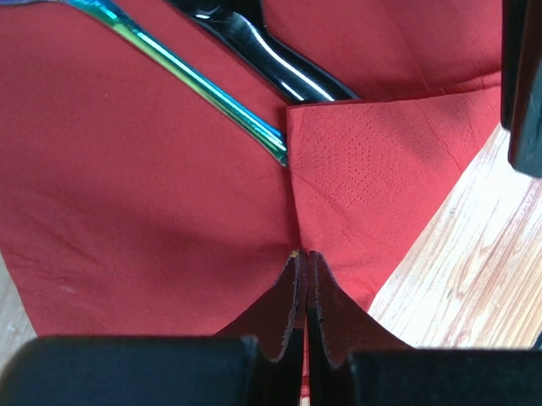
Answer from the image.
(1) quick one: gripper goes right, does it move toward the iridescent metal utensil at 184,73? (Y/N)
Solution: N
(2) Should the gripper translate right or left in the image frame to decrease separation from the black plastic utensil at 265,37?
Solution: Left
